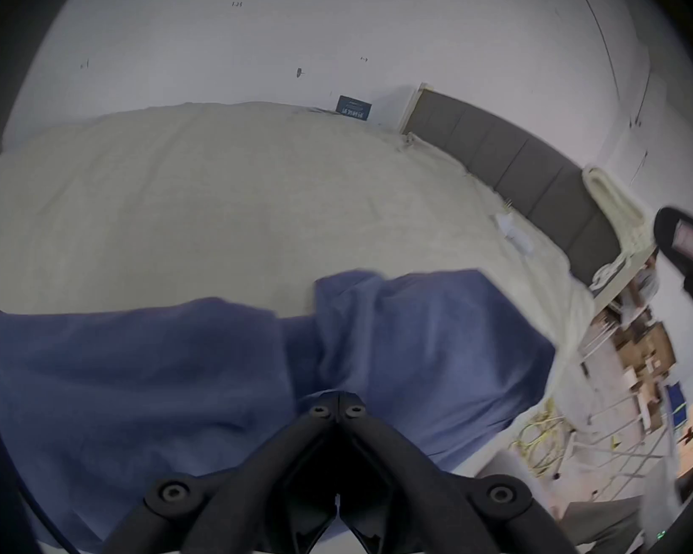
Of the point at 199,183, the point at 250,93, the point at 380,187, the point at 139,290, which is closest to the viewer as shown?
the point at 139,290

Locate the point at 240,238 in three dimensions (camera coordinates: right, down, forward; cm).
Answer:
(-9.6, -3.6, 20.3)

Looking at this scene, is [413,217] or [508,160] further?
[508,160]

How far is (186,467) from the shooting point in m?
0.079

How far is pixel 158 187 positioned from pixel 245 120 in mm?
406

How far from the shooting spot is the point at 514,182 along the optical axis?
626 mm

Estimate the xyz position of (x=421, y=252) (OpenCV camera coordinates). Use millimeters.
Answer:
(97, -32, 300)

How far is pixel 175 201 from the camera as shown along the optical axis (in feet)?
0.670

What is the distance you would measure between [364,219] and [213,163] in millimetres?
226

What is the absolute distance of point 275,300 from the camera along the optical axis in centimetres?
17.5

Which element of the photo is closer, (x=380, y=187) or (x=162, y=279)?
(x=162, y=279)

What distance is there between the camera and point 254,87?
0.749m

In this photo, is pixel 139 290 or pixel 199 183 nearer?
pixel 139 290

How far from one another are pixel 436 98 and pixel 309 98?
0.577 m

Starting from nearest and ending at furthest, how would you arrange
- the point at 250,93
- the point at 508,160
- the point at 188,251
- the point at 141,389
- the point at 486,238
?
1. the point at 141,389
2. the point at 188,251
3. the point at 486,238
4. the point at 508,160
5. the point at 250,93

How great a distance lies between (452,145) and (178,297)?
1035 mm

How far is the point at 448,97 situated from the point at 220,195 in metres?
1.085

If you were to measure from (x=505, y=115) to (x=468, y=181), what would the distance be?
1.266m

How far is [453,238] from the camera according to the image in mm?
368

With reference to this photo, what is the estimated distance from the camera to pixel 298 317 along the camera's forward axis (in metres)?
0.162

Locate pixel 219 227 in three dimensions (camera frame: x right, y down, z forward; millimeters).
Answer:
(-119, -48, 203)

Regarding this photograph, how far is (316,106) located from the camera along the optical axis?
3.039ft

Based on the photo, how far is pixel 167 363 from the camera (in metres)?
0.105
